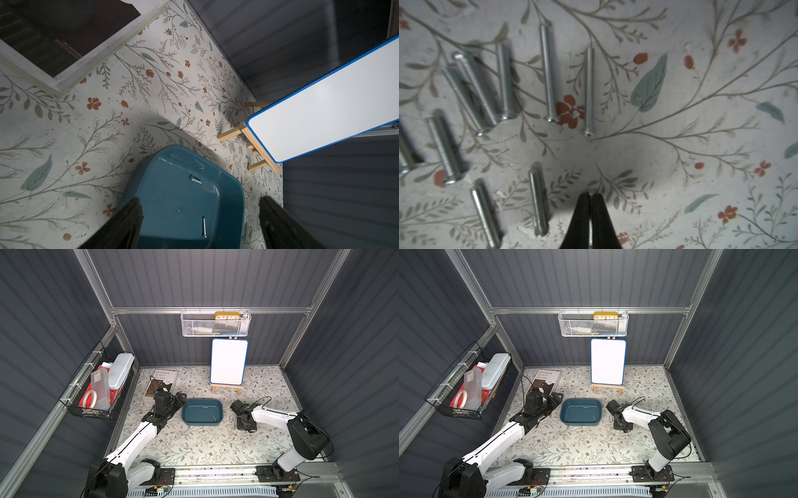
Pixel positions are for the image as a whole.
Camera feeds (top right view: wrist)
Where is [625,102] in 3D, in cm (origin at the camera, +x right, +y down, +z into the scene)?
(2.0, -1.1, 8.6)

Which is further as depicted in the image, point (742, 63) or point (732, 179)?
point (732, 179)

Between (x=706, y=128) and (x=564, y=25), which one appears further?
(x=706, y=128)

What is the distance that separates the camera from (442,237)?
89 millimetres

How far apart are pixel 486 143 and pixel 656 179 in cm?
11.4

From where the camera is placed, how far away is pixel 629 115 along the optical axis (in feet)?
0.289

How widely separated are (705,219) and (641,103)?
12.0 cm

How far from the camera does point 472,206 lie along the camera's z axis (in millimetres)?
87

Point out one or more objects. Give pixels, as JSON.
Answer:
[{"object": "single silvery screw", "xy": [590, 226]}]

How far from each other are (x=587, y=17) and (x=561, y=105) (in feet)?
0.147

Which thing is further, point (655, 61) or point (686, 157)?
point (686, 157)

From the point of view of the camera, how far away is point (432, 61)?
0.216 ft

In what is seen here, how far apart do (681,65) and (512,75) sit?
97 millimetres

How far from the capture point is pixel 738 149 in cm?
10.9

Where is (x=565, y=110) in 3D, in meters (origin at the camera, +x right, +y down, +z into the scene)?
(-0.016, -0.006, 0.081)

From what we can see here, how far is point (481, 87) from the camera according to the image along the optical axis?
0.068m

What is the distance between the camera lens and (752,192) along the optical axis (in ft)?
0.406

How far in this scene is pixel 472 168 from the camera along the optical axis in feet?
0.266
